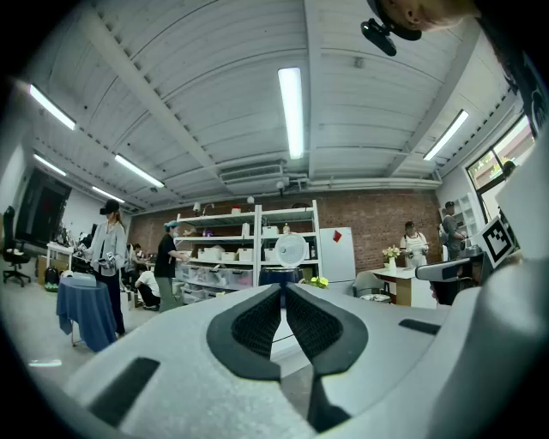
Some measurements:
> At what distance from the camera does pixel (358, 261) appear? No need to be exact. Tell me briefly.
The camera is 2.3 m from pixel (358, 261).
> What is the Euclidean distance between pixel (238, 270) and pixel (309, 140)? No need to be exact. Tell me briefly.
Somewhere around 2.4 m.
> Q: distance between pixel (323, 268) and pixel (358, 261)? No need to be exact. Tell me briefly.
Estimated: 1.1 m.
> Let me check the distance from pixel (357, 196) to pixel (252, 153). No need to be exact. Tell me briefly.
About 2.4 m apart.
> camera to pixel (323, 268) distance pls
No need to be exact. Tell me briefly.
It's roughly 1.8 m from the lens.
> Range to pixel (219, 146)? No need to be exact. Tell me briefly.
Roughly 1.9 m.
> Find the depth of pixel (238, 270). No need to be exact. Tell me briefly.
Somewhere near 1.9 m.
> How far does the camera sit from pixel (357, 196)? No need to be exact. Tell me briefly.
Its depth is about 2.7 m.
